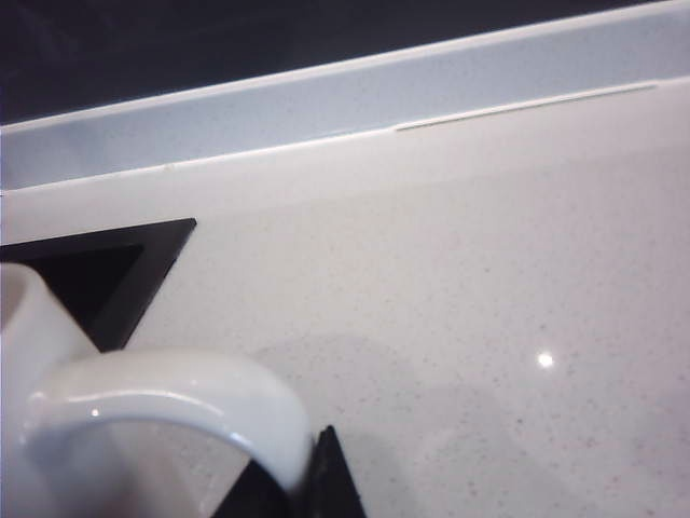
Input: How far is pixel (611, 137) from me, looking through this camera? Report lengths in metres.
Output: 0.308 metres
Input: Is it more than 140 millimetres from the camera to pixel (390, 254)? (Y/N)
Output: Y
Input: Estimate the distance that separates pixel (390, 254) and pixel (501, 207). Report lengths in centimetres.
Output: 6.8 centimetres
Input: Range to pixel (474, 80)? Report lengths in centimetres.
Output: 37.6 centimetres
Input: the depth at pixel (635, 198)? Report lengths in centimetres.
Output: 25.0 centimetres
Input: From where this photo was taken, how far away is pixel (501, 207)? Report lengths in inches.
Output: 10.6 inches
